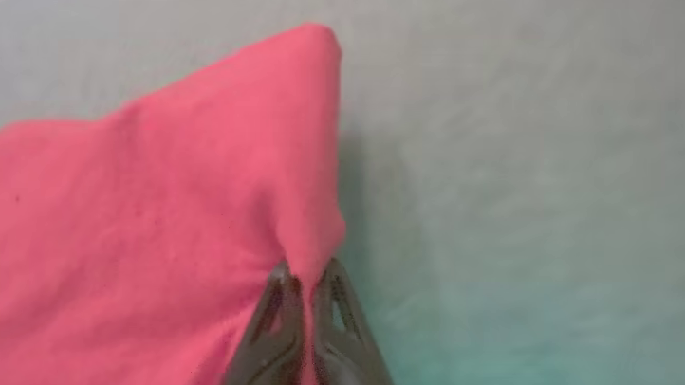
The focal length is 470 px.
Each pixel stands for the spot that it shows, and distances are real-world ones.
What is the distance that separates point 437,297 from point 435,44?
8.6 cm

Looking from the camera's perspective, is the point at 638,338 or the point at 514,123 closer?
the point at 638,338

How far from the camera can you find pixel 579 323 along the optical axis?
4.23 inches

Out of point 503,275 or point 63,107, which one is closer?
point 503,275

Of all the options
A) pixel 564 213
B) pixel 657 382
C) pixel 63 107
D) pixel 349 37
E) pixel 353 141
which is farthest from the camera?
pixel 63 107

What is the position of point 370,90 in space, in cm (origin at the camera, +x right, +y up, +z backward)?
(0.9, 3.3, -15.6)

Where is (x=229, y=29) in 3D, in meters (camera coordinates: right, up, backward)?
(-0.047, 0.067, -0.197)

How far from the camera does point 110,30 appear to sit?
8.99 inches

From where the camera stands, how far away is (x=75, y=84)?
0.687 ft

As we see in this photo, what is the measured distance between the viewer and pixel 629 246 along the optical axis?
113 mm

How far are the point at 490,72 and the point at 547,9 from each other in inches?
1.17

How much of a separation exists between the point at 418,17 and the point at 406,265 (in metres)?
0.092

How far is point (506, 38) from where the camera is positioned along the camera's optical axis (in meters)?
0.154

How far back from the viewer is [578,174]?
0.409ft

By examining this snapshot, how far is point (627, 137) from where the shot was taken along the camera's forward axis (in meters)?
0.127

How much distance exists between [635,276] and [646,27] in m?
0.077

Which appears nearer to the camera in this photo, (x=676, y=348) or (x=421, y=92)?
(x=676, y=348)

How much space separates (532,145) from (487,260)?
35mm

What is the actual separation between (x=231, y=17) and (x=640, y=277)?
0.570 ft

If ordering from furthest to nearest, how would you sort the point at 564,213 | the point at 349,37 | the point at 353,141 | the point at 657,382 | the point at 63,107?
the point at 63,107, the point at 349,37, the point at 353,141, the point at 564,213, the point at 657,382

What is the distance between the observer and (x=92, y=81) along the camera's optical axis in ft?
0.678

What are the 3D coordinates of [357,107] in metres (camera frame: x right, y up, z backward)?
(0.004, 0.027, -0.154)

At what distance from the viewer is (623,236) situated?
0.114 m
